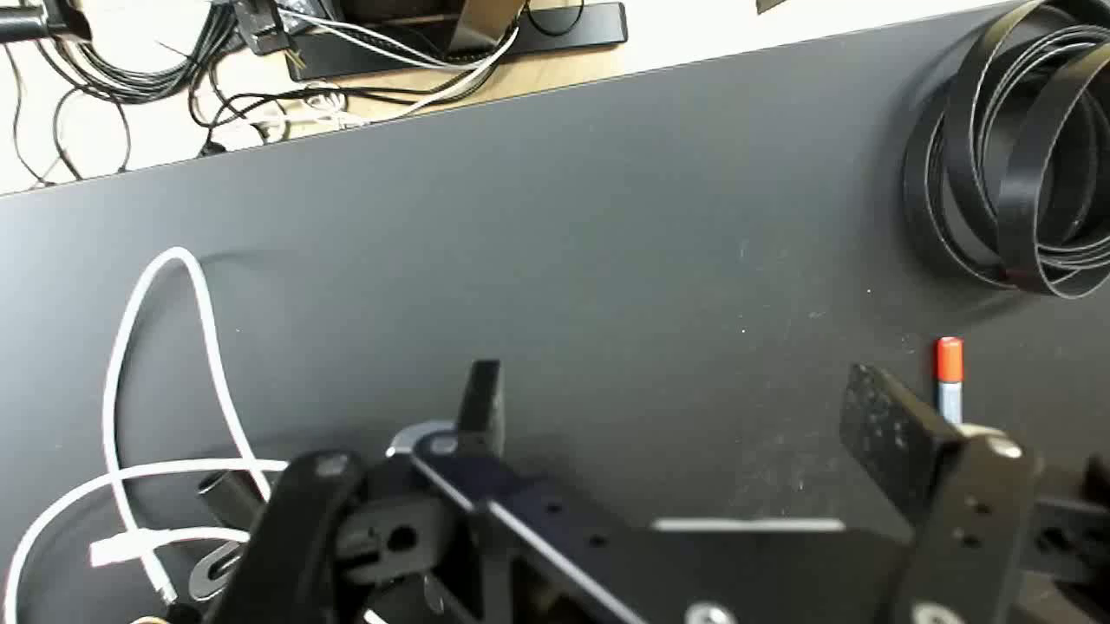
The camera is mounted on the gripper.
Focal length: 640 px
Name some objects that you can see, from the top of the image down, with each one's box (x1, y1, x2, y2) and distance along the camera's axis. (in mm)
- coiled black belt: [904, 0, 1110, 298]; 553 mm
- black monitor stand: [287, 2, 628, 81]; 1346 mm
- black cable: [36, 5, 236, 104]; 1275 mm
- black cable: [193, 62, 499, 147]; 1400 mm
- white cable: [224, 81, 367, 130]; 1391 mm
- red capped marker: [936, 337, 963, 425]; 564 mm
- white cable: [3, 458, 288, 624]; 417 mm
- white cable: [89, 527, 250, 568]; 427 mm

